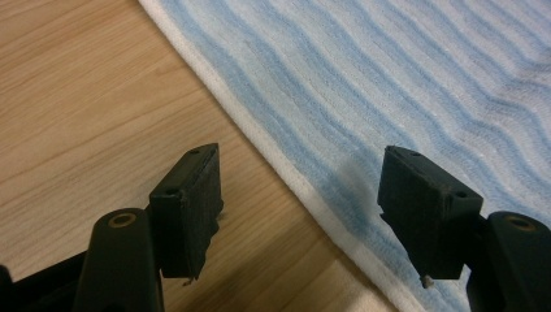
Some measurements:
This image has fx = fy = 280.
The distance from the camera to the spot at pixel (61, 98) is 12.4 centimeters.
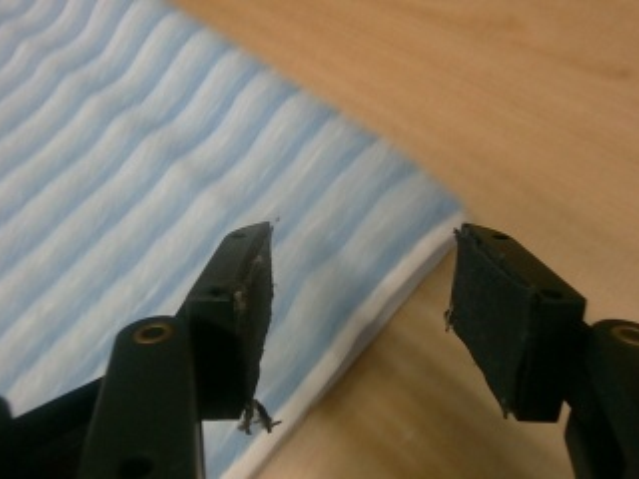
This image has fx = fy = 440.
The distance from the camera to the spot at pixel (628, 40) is 18.0 centimeters.
